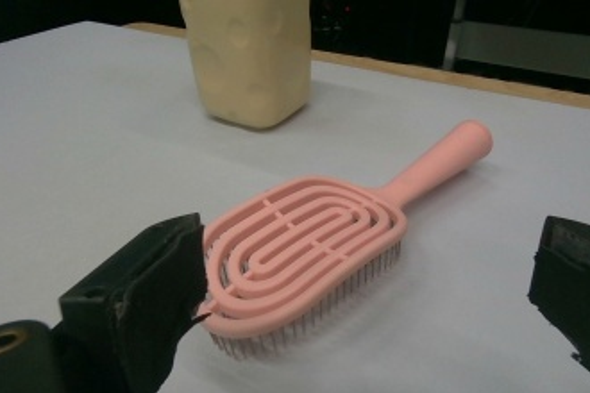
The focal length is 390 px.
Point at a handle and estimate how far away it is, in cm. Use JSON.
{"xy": [463, 147], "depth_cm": 26.0}
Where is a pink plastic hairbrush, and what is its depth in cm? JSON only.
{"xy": [306, 242], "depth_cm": 18.5}
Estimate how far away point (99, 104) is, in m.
0.378
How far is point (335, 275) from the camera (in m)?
0.164
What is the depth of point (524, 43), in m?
1.523
